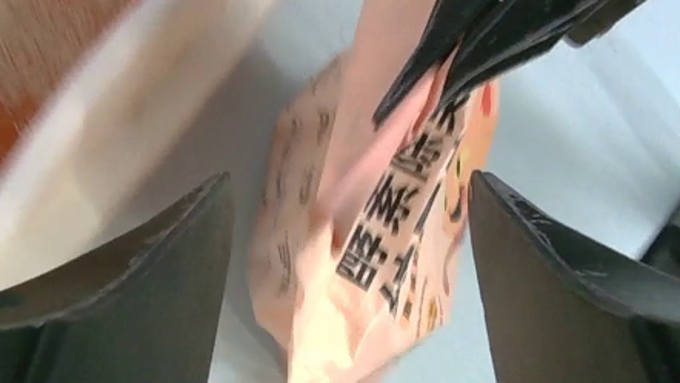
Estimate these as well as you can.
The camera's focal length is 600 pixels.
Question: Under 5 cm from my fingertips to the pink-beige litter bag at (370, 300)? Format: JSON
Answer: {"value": false}

